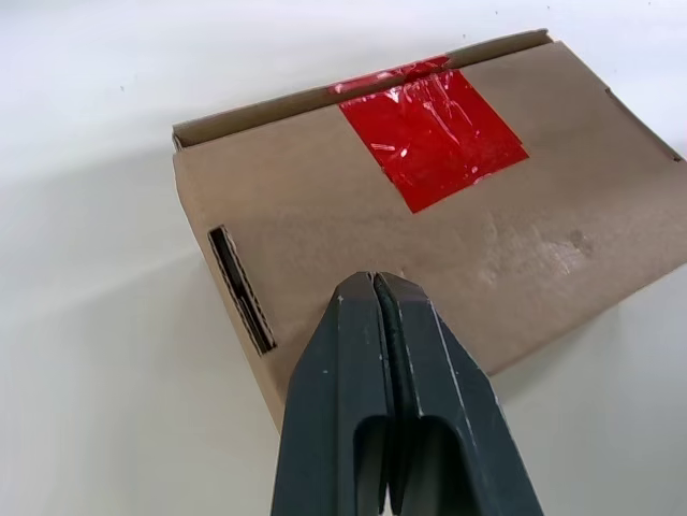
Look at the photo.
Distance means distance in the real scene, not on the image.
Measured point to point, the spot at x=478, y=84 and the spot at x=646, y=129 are 0.060 m apart.
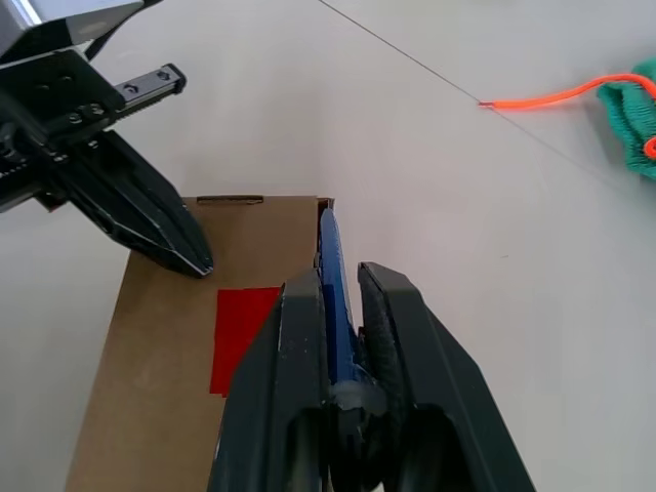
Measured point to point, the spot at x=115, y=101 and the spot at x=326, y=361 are 0.141 m apart.
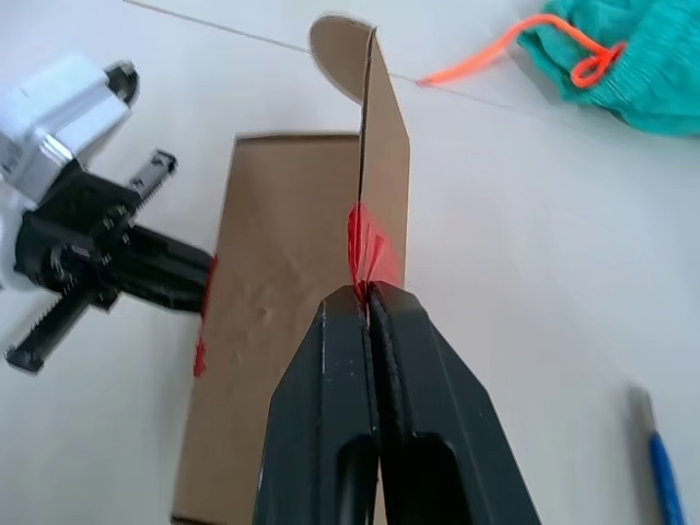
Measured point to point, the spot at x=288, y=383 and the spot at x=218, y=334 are 0.102 m apart.
